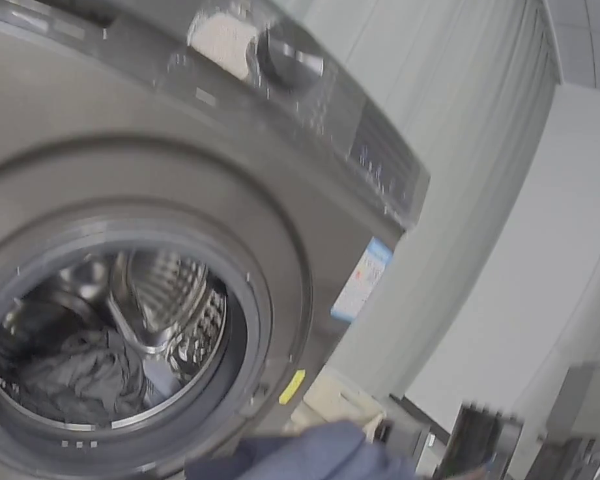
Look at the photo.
### If you measured straight from the point at <90, 411> to the point at <231, 303> with a ruler, what would you get (cm)? A rough figure will do.
25 centimetres.

### From where this photo was taken, how far away is the point at <481, 277> (cm)? A rough figure will do.
244 centimetres.

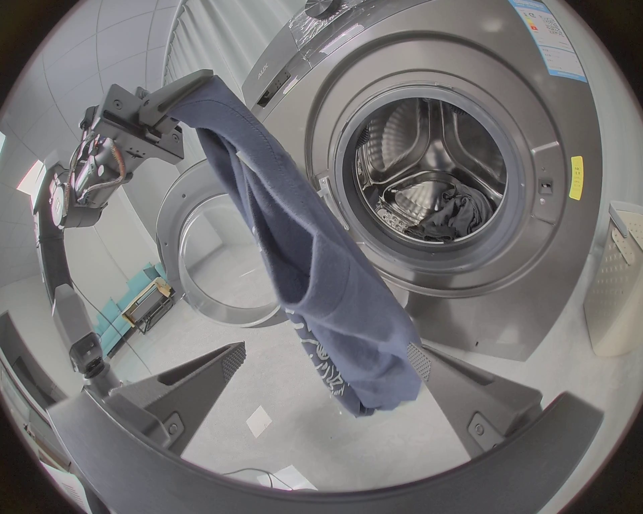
### If you measured straight from the point at <429, 330> to the point at <297, 356> with a ruler, what would you get (cm)? A rough figure will do.
49 centimetres.

### From where this photo was taken, how far away is the point at <252, 345> (cm)? A rough figure will do.
77 centimetres.

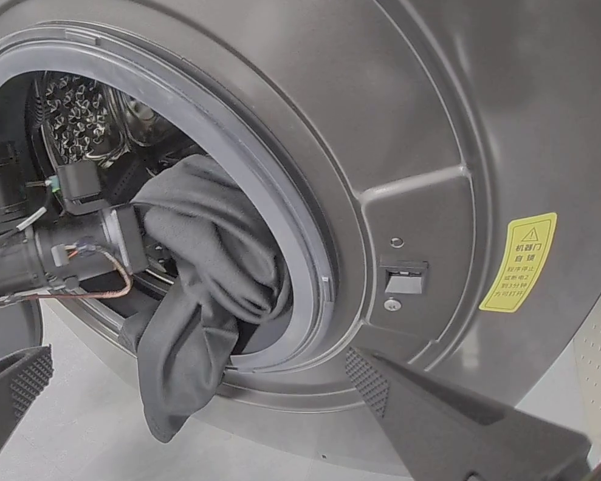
### If you measured straight from the garment at <209, 262> to the point at <285, 201> with a ruler, what would you get (cm)? A rough figure will do.
10 centimetres.

### From where this photo was taken, how far away is the point at <179, 353> (cm)? A rough figure will do.
26 centimetres.

